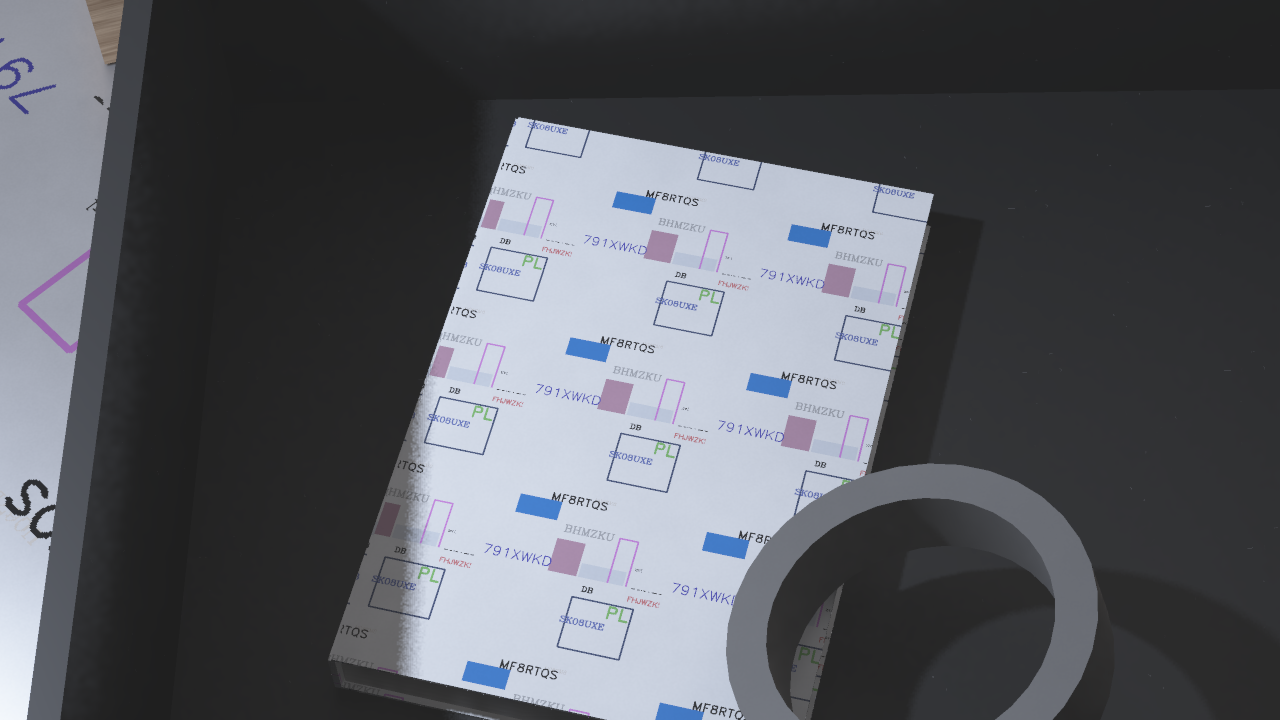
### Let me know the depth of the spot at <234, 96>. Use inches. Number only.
35.2

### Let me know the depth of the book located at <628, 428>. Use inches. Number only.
31.8

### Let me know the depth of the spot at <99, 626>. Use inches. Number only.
27.4

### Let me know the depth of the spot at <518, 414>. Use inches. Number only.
31.9

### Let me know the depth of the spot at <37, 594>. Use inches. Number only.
31.8

